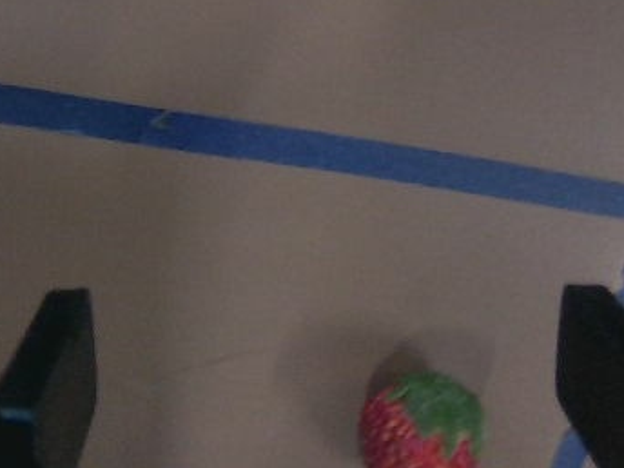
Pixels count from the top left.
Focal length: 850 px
If I want the fingers aimed exactly at the strawberry at column 419, row 430, how do I shift them without going forward?
Options: right: 26 millimetres and down: 48 millimetres | left: 26 millimetres and up: 48 millimetres | left: 26 millimetres and down: 48 millimetres | right: 26 millimetres and up: 48 millimetres
-> right: 26 millimetres and down: 48 millimetres
Still short of the strawberry at column 419, row 430 after the jaws advance 96 millimetres straight ahead?
Options: No | Yes
-> No
